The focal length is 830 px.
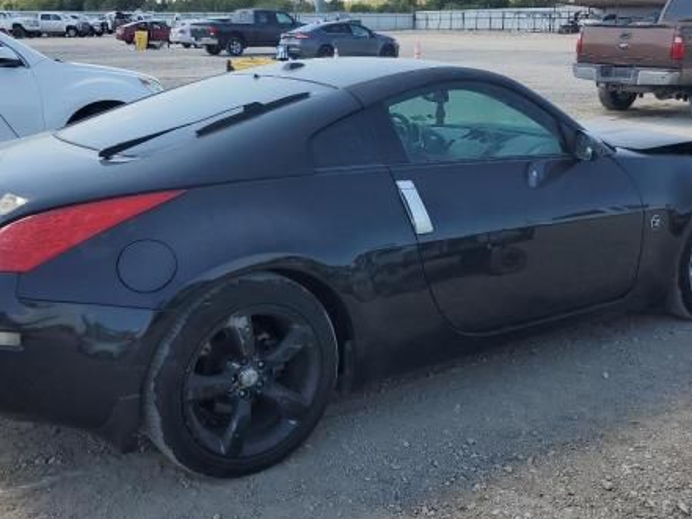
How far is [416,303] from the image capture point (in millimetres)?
3249

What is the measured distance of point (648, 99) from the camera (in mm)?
15965

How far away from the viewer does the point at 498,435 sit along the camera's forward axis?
130 inches

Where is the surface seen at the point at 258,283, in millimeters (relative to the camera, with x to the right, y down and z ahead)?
(-302, 81, 2848)

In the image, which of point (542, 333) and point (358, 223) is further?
point (542, 333)

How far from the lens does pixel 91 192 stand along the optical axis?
9.02 ft

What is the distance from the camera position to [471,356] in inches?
156

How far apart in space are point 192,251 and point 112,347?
1.31 feet

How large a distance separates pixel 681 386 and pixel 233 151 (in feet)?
7.44

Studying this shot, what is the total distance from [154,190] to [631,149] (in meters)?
2.54

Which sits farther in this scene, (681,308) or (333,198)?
(681,308)

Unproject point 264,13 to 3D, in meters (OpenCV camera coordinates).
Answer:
(-3.13, -9.46, 31.58)

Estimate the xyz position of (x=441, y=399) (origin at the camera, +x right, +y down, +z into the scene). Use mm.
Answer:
(412, 601, 3606)

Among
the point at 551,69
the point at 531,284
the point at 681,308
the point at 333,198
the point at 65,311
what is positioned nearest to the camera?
the point at 65,311

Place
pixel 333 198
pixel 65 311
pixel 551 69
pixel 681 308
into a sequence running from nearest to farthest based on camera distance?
pixel 65 311 → pixel 333 198 → pixel 681 308 → pixel 551 69

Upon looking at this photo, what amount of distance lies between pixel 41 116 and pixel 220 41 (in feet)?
81.2

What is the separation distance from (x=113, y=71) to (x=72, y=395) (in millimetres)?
5624

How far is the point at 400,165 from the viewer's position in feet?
10.8

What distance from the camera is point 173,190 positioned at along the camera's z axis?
9.17ft

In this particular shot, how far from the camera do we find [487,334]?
11.6 ft

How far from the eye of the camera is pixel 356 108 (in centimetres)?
328

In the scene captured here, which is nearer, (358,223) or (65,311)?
(65,311)

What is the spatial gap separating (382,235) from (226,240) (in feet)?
2.09
